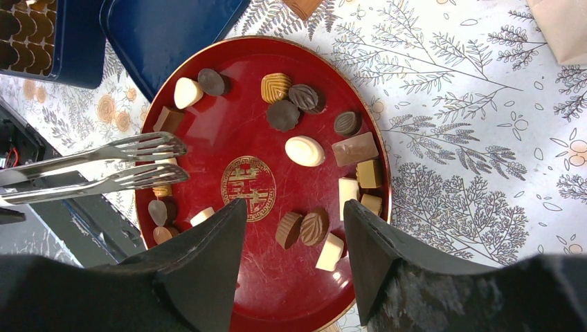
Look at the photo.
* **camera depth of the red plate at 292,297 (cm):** 30
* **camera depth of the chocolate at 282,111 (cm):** 28
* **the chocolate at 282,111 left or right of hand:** left
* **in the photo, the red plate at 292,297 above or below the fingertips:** below
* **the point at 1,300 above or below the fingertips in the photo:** below
